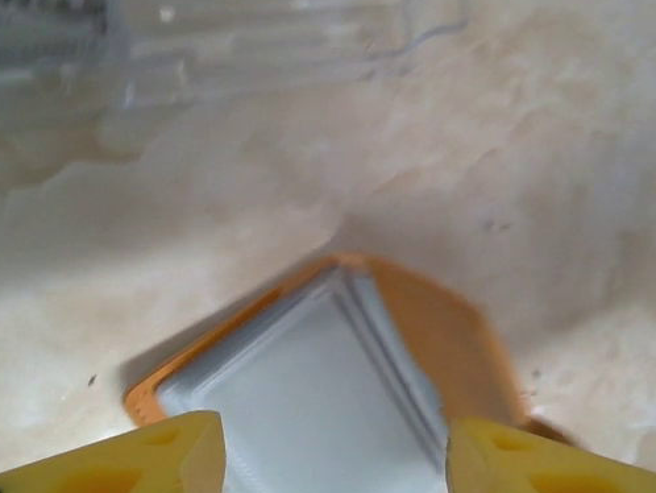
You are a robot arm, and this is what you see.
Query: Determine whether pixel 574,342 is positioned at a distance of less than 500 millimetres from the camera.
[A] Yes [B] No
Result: A
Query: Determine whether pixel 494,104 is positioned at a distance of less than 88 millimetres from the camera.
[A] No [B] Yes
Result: A
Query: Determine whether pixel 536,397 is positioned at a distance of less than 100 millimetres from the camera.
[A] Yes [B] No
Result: B
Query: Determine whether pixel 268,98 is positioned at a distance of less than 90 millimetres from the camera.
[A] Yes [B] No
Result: B
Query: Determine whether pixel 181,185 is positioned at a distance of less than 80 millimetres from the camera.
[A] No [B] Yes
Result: A
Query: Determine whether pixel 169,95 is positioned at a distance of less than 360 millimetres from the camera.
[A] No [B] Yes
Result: B
